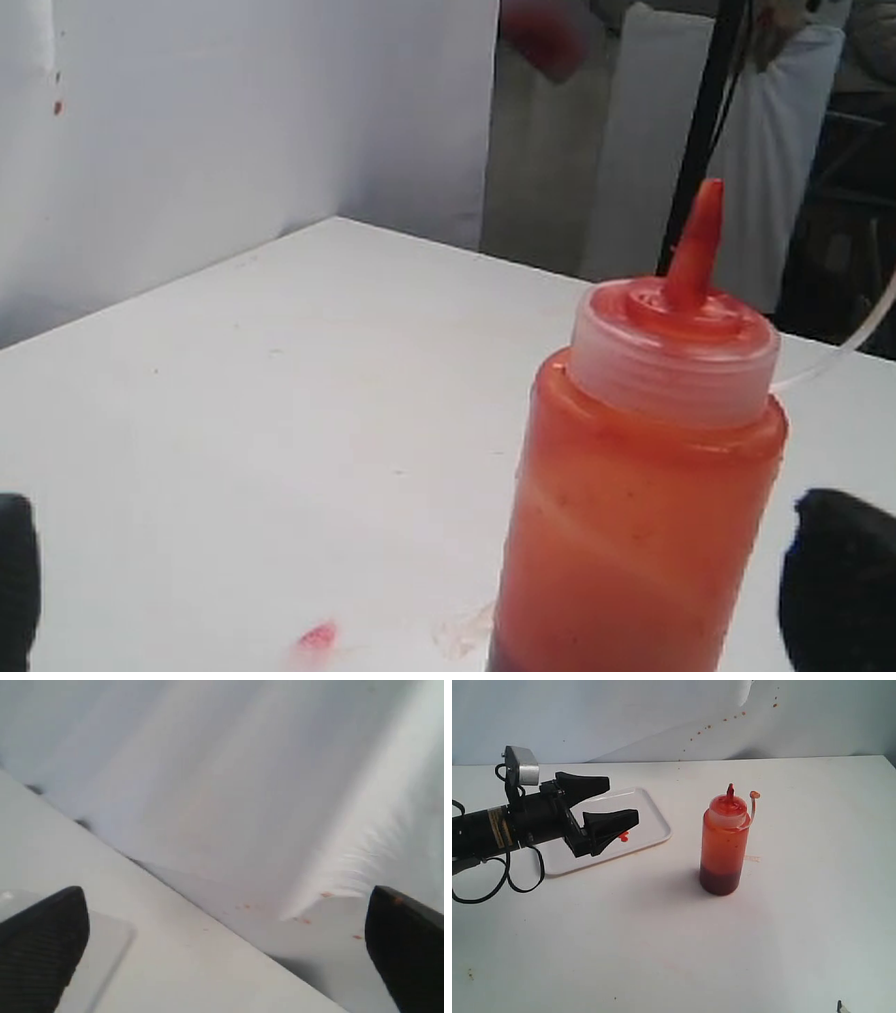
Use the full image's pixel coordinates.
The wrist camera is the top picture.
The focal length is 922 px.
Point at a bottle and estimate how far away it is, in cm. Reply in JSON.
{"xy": [634, 556], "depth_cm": 25.4}
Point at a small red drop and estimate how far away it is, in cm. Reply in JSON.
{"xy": [314, 641], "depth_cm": 37.9}
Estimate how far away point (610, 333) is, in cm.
24.1
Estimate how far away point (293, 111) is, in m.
0.754
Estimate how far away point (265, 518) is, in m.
0.449
